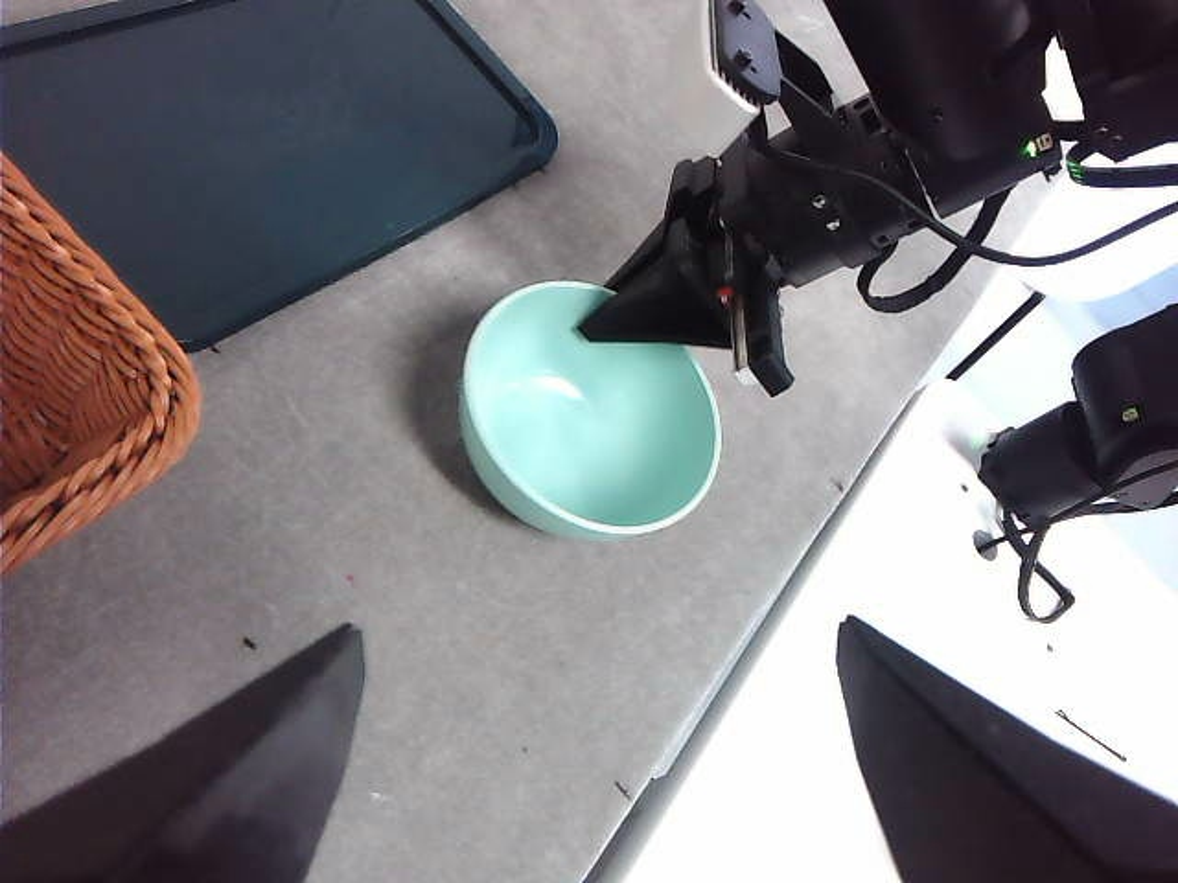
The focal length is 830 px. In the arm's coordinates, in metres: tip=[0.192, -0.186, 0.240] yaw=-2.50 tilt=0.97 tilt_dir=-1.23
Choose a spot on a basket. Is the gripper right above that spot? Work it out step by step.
Basket: pixel (100, 394)
Going straight down, the gripper lands at: (361, 829)
Error right in the image ≈ -0.113 m
Error up in the image ≈ 0.122 m
Image right, in the arm's axes = (cos(yaw), sin(yaw)) = (cos(-2.50), sin(-2.50)) = (-0.801, -0.598)
Image up, in the arm's axes = (-sin(yaw), cos(yaw)) = (0.598, -0.801)
Move = error right × image right + error up × image up = -0.113 × (-0.801, -0.598) + 0.122 × (0.598, -0.801) = (0.163, -0.030) m
Target = tip + move = (0.192, -0.186) + (0.163, -0.030) = (0.355, -0.216) m
Length of the move = √(0.163² + (-0.030)²) = 0.166 m
Lined up (within 0.02 m)? 0.166 ≥ 0.02, so no
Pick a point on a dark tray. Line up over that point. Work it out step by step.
Dark tray: pixel (240, 148)
Going straight down, the gripper lands at: (361, 829)
Error right in the image ≈ -0.100 m
Error up in the image ≈ 0.281 m
Image right, in the arm's axes = (cos(yaw), sin(yaw)) = (cos(-2.50), sin(-2.50)) = (-0.801, -0.598)
Image up, in the arm's axes = (-sin(yaw), cos(yaw)) = (0.598, -0.801)
Move = error right × image right + error up × image up = -0.100 × (-0.801, -0.598) + 0.281 × (0.598, -0.801) = (0.248, -0.165) m
Target = tip + move = (0.192, -0.186) + (0.248, -0.165) = (0.440, -0.351) m
Length of the move = √(0.248² + (-0.165)²) = 0.298 m
Lined up before the move (within 0.02 m)? 0.298 ≥ 0.02, so no
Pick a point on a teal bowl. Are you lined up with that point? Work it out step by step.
Teal bowl: pixel (591, 440)
Going straight down, the gripper lands at: (361, 829)
Error right in the image ≈ 0.083 m
Error up in the image ≈ 0.174 m
Image right, in the arm's axes = (cos(yaw), sin(yaw)) = (cos(-2.50), sin(-2.50)) = (-0.801, -0.598)
Image up, in the arm's axes = (-sin(yaw), cos(yaw)) = (0.598, -0.801)
Move = error right × image right + error up × image up = 0.083 × (-0.801, -0.598) + 0.174 × (0.598, -0.801) = (0.038, -0.189) m
Target = tip + move = (0.192, -0.186) + (0.038, -0.189) = (0.230, -0.375) m
Length of the move = √(0.038² + (-0.189)²) = 0.193 m
Lined up (within 0.02 m)? 0.193 ≥ 0.02, so no
